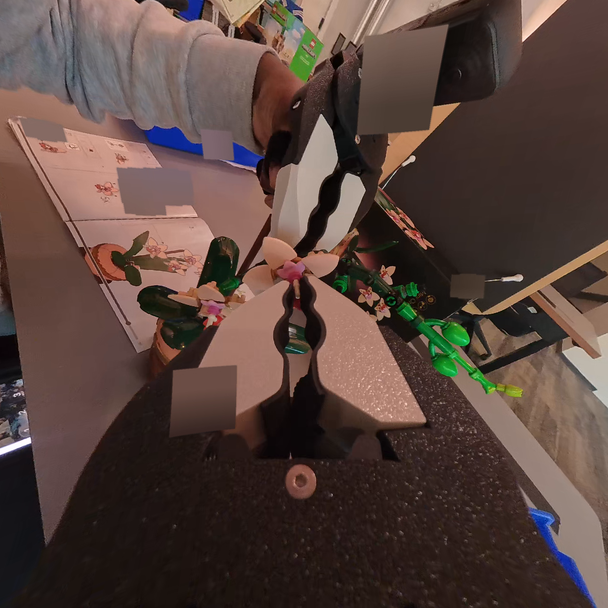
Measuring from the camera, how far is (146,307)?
0.202 meters

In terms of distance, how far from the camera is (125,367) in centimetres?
25.3

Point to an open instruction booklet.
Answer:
(110, 202)

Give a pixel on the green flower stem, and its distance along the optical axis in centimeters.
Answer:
(426, 328), 13.4 centimeters

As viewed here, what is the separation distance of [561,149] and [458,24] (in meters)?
0.344

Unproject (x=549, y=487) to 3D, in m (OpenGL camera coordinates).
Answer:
(0.471, -0.353, -0.501)

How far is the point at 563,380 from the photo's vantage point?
10.172 ft

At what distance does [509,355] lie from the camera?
1696 millimetres

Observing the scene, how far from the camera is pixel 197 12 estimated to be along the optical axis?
120.8 cm

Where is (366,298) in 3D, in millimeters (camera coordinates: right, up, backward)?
(96, 8, -400)

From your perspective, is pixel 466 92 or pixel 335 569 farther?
pixel 466 92

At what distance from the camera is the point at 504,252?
0.376 m

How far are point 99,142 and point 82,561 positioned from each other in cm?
57.2

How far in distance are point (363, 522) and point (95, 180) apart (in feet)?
1.639

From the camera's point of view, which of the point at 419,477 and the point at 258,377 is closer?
the point at 419,477

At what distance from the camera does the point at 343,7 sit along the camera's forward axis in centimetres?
445.5

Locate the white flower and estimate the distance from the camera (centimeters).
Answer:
(291, 262), 14.2 centimeters

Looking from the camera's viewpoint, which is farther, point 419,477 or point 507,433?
point 507,433

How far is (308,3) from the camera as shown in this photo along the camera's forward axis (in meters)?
4.772

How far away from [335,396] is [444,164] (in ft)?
1.595
